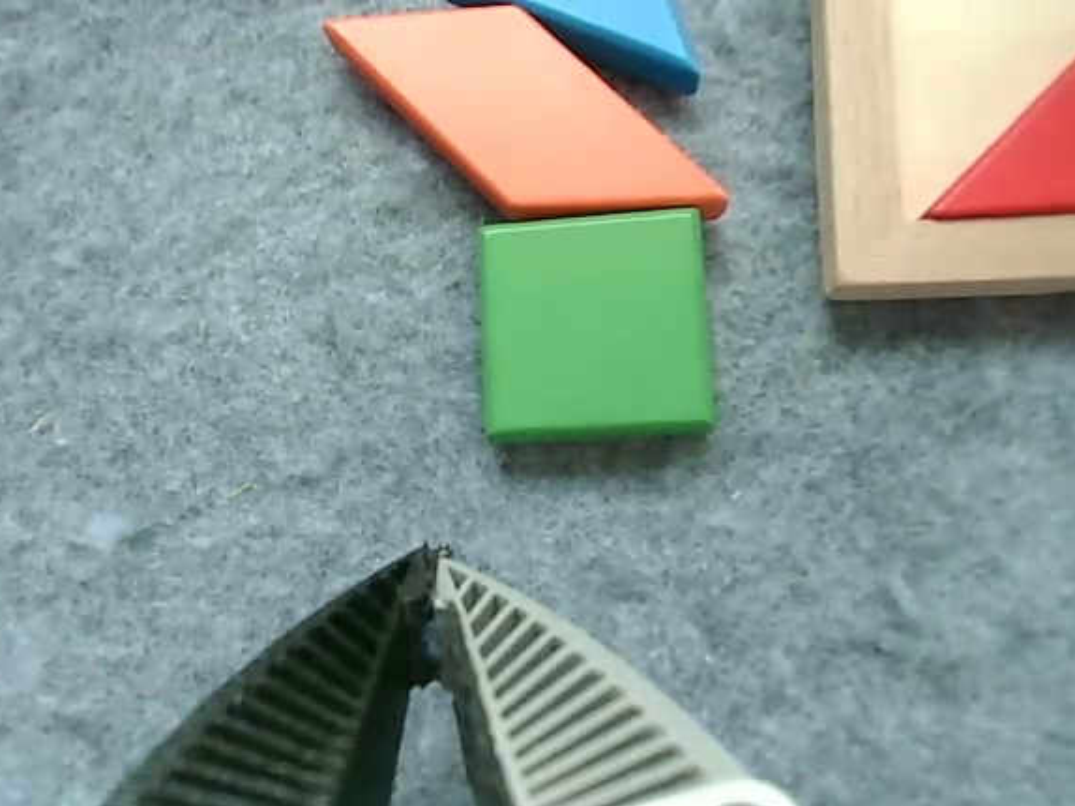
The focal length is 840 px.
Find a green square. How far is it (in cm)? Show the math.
Pixel: (596, 317)
Opposite edges: (484, 332), (708, 320)
Size in pixels = √((708 − 484)² + (332 − 320)²) = 224 px
Physical size ≈ 3.4 cm
Depth = focal length × physical size ÷ size in pixels = 840 × 3.4 ÷ 224 = 12.8 cm
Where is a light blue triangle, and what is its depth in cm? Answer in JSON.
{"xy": [637, 38], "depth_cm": 13.5}
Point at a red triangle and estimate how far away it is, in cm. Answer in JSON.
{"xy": [1029, 177], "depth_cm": 12.4}
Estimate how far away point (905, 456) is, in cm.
13.0
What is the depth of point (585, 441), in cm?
13.8
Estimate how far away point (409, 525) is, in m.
0.141
